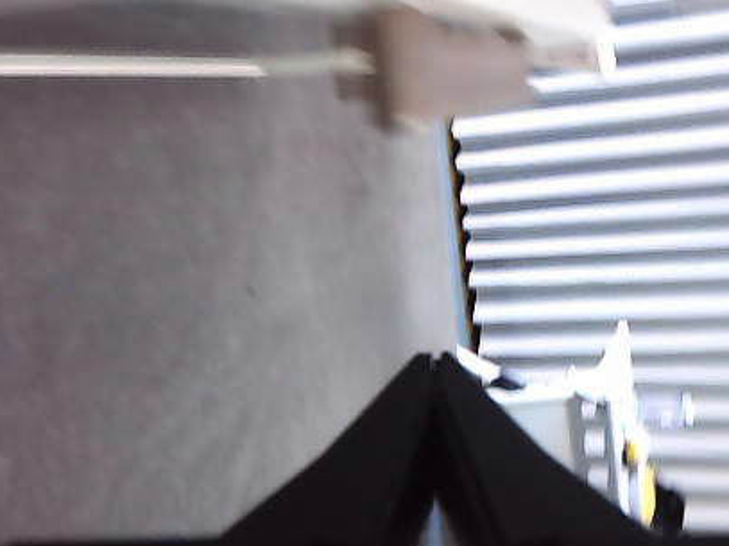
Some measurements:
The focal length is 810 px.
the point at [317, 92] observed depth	56cm.
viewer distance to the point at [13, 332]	32cm.
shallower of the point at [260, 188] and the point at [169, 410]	The point at [169, 410].
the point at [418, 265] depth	75cm.
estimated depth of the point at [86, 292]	36cm.
